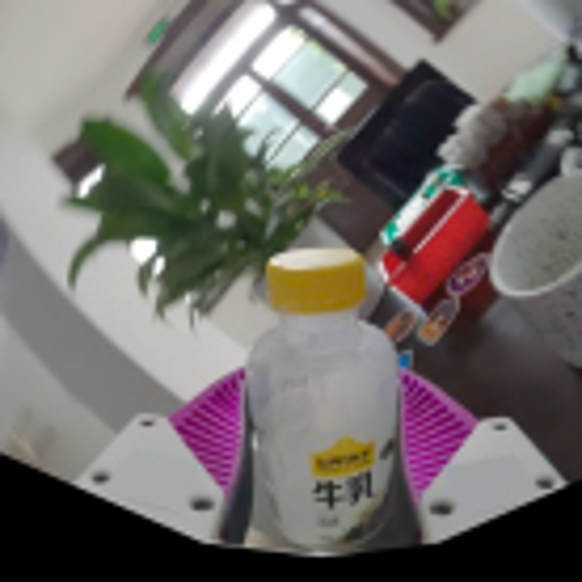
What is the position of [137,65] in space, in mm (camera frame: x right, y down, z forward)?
(-1633, -2176, 2982)

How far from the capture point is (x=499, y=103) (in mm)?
415

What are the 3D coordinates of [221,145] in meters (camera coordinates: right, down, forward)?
(-0.088, -0.175, 0.424)

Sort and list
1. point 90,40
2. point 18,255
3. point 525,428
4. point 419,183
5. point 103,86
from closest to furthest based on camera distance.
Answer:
point 525,428
point 419,183
point 18,255
point 90,40
point 103,86

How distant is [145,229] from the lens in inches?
20.08

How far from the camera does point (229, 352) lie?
1.465 meters

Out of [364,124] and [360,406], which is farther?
[364,124]

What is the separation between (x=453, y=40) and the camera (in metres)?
2.523

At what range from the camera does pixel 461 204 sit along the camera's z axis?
37.2 centimetres

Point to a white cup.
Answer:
[575,267]

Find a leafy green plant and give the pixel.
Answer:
[196, 187]

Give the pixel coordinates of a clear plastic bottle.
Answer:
[322, 419]

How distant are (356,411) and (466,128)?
0.480m

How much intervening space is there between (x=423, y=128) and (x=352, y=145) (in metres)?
0.230

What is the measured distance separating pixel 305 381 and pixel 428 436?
41 mm

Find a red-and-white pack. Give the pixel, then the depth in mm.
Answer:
(440,246), 391 mm

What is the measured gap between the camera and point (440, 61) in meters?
2.649

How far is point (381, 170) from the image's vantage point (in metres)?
0.935

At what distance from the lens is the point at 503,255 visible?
7.81 inches

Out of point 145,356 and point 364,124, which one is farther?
point 145,356

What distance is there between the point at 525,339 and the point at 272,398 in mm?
217
